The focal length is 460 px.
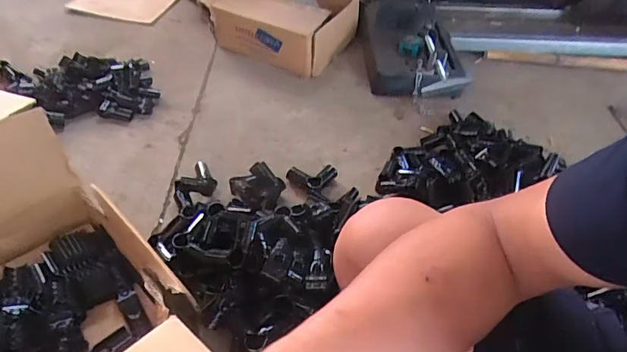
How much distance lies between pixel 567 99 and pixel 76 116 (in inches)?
53.69

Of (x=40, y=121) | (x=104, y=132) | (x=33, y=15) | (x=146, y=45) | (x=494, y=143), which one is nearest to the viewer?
(x=40, y=121)

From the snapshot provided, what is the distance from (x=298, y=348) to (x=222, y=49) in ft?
4.289

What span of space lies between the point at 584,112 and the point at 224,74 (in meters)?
1.012

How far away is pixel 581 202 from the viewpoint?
0.289 meters

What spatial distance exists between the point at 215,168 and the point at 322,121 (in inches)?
10.94

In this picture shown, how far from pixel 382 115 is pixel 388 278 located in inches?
34.97

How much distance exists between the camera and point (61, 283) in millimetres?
728

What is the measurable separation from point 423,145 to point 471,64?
48.6cm

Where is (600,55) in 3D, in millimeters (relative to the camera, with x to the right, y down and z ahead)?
(926, -388, 1485)

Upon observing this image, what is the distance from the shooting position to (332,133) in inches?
43.90

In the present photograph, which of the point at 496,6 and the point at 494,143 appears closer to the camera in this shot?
the point at 494,143

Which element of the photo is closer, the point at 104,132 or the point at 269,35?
the point at 104,132

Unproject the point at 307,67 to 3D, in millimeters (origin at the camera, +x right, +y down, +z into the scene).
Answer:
(-20, -329, 1401)

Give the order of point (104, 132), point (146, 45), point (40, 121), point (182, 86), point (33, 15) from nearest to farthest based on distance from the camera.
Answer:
point (40, 121) < point (104, 132) < point (182, 86) < point (146, 45) < point (33, 15)

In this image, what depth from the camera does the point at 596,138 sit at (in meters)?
1.223

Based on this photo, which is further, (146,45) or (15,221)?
(146,45)

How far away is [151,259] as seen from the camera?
715 mm

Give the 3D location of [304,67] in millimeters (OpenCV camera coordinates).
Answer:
(-29, -330, 1394)

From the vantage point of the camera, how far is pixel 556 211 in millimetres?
299

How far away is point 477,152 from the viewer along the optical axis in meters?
1.013

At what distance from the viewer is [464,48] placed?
1.380 m

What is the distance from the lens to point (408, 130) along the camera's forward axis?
45.03 inches
